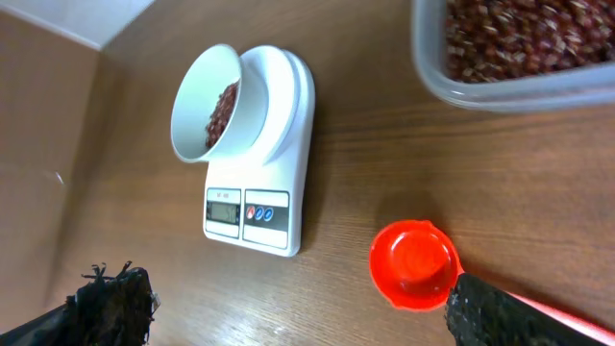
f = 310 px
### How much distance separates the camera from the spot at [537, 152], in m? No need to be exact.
0.20 m

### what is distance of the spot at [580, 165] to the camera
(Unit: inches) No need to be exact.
7 in

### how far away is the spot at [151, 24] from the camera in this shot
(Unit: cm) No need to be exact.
71 cm

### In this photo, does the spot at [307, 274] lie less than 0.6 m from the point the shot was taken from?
Yep

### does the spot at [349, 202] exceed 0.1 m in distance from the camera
Yep

